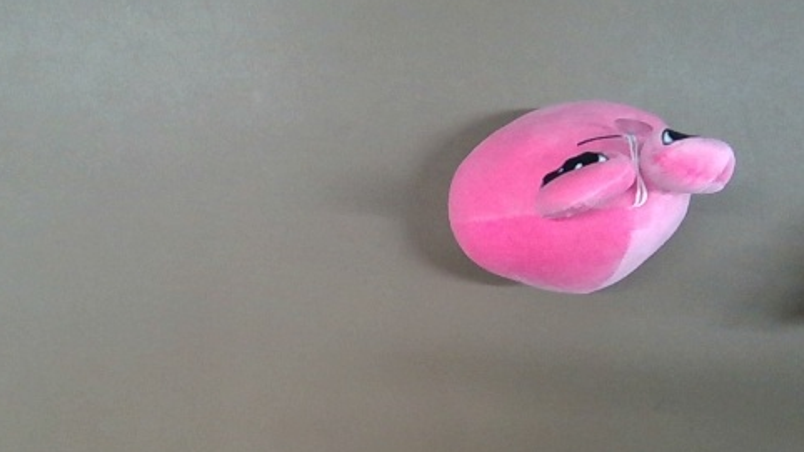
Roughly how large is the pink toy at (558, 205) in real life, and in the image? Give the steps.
Actual size ≈ 15.4 cm
Opposite edges: (491, 271), (651, 116)
Size in the image = √((651 − 491)² + (271 − 116)²) = 223 px
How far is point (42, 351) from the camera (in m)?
0.628
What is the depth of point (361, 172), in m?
0.565
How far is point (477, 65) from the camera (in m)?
0.536
